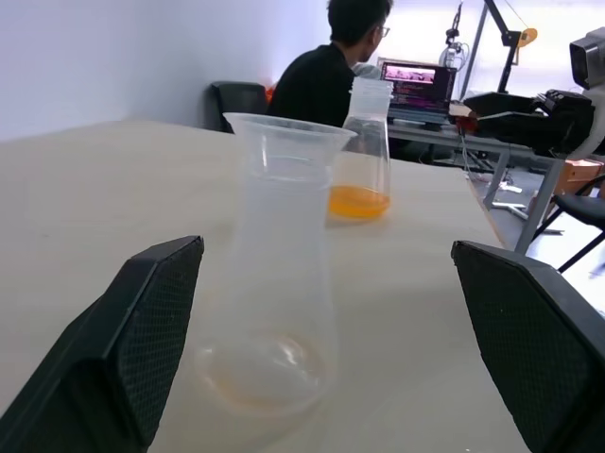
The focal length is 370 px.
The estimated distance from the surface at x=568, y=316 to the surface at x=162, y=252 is 8 centimetres.
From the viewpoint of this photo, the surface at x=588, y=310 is 6 centimetres away.
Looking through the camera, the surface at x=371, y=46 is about 102 centimetres away.
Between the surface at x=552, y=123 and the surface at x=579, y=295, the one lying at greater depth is the surface at x=552, y=123.
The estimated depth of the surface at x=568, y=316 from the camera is 6 centimetres.
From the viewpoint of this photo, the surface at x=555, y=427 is 6 centimetres away.
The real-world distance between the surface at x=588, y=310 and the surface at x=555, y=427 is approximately 2 centimetres.
